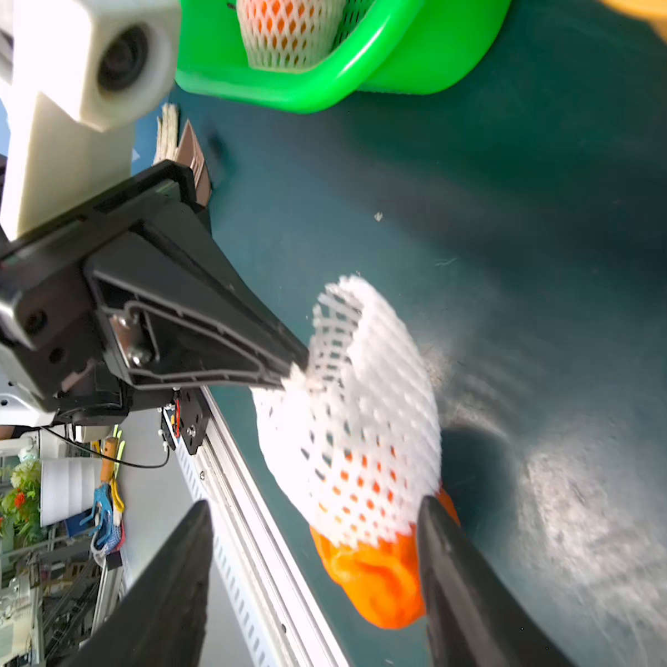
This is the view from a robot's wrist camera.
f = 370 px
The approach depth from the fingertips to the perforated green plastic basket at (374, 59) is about 3.9 inches.
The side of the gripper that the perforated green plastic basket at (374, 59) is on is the right.
